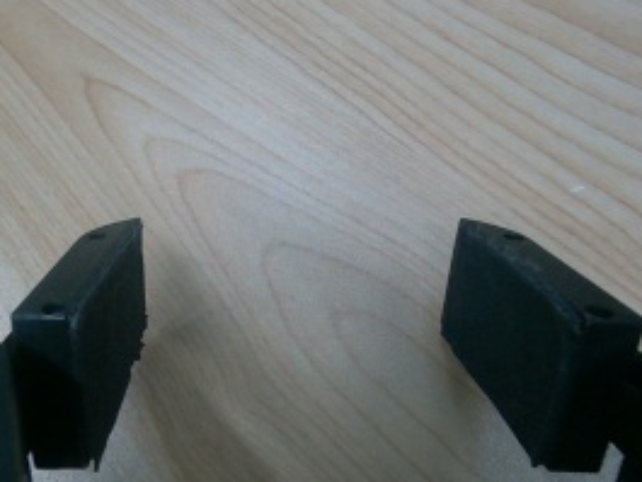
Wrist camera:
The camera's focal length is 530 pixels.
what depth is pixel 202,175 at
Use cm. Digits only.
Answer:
12.9
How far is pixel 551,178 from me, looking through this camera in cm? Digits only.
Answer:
13.3
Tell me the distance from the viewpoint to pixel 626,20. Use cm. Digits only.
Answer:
16.2
